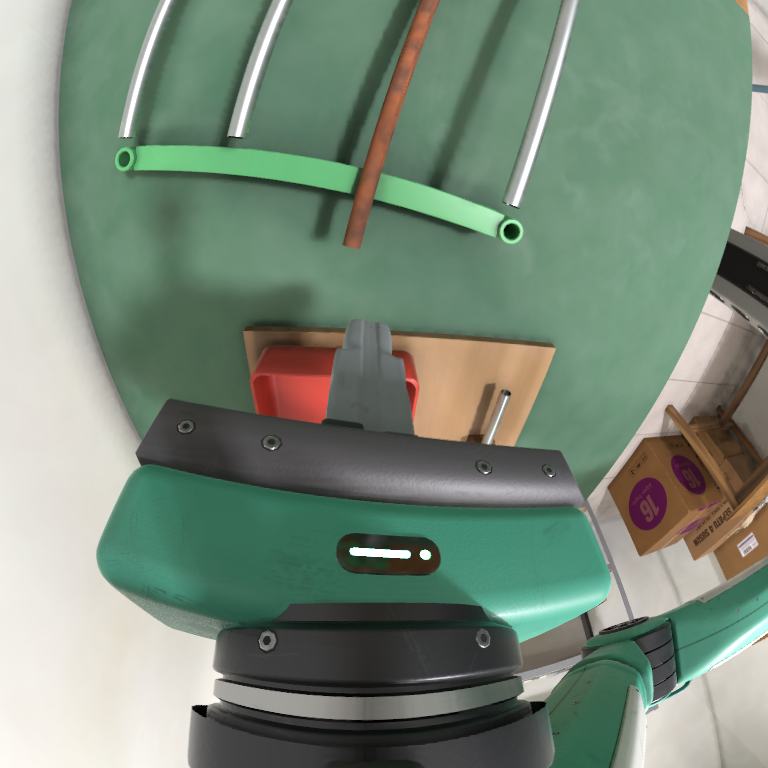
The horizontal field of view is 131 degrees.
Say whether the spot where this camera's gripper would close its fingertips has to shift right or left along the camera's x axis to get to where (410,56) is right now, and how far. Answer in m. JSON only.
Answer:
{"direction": "right", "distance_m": 0.023}

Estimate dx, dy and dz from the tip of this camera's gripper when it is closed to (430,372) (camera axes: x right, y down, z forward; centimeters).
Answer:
(4.7, 1.3, 11.2)

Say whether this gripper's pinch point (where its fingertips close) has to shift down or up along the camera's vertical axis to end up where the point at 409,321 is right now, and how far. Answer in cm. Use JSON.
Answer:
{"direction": "up", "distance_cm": 2.6}

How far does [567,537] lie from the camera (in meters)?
0.064

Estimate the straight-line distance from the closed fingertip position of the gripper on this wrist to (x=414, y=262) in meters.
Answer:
0.095

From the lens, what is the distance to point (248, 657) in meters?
0.035

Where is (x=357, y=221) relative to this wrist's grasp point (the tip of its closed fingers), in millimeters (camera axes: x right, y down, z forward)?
(-5, -64, 0)

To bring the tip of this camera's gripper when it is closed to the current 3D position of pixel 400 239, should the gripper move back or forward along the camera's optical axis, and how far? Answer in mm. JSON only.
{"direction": "forward", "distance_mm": 53}

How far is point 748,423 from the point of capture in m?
1.247

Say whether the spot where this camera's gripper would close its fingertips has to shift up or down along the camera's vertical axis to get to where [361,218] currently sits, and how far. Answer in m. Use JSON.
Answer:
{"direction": "up", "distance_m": 0.065}

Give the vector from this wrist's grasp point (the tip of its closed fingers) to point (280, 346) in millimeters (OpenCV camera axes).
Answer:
(-70, -6, 84)

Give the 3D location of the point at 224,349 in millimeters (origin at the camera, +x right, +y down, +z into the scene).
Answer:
(-135, -29, 262)

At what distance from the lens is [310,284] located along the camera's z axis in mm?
233

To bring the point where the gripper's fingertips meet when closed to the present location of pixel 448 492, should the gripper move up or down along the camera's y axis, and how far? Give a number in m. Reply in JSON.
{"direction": "down", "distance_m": 0.046}

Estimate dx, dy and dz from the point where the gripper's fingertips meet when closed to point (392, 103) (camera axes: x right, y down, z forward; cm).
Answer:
(1.3, -12.1, -3.3)

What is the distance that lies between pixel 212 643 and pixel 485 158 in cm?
80.4

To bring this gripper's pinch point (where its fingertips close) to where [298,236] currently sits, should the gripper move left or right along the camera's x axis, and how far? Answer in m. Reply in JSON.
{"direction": "left", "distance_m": 0.050}

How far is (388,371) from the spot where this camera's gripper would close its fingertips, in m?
0.043

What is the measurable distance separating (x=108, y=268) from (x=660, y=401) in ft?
6.940

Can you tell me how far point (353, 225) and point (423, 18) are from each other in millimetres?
132
